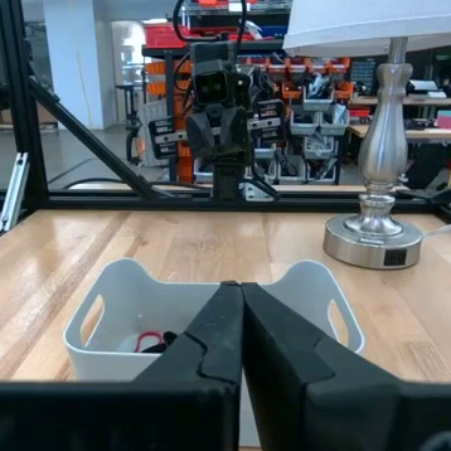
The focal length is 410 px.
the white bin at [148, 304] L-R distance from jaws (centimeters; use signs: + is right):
-5.6
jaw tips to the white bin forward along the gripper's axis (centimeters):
22.1
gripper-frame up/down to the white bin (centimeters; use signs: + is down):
13.6
